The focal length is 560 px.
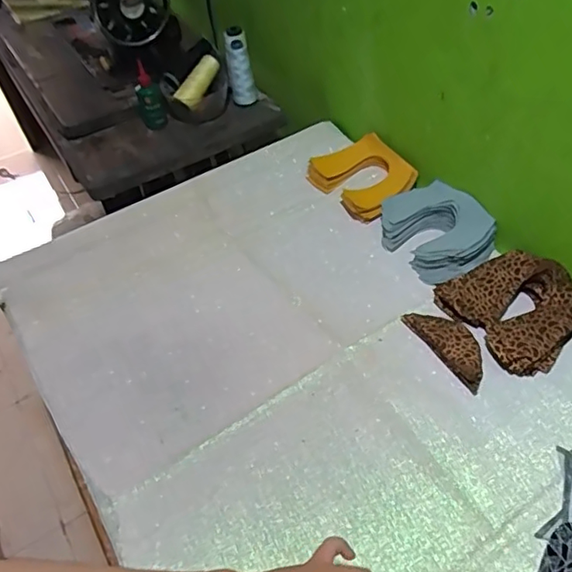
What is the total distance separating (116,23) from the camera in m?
1.000

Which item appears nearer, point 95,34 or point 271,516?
point 271,516

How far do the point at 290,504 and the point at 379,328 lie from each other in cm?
24.4

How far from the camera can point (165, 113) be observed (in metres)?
1.060

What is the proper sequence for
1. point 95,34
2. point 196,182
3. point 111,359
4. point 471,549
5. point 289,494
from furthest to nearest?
point 95,34, point 196,182, point 111,359, point 289,494, point 471,549

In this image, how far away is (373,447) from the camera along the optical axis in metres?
0.593

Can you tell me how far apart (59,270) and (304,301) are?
0.362 m

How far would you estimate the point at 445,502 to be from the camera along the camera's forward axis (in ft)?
1.798

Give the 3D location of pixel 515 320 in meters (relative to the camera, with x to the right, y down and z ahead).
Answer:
(0.277, 0.042, 0.654)

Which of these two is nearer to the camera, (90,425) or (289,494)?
(289,494)

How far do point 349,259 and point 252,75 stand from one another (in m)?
0.466

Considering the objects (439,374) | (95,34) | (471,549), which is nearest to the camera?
(471,549)

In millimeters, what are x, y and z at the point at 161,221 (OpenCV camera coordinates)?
(-191, -99, 873)

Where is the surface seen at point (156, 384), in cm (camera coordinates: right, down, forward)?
(-15.8, 12.2, 68.8)

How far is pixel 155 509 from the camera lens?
57.6cm

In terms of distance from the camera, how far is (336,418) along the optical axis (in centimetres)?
61.8

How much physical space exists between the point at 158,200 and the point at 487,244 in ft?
1.674

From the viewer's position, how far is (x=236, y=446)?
0.611m

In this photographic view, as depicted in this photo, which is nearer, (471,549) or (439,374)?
(471,549)

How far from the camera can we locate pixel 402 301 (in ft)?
2.365

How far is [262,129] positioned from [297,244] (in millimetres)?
331

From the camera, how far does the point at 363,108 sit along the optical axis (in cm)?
102.7

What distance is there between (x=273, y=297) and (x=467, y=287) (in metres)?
0.258
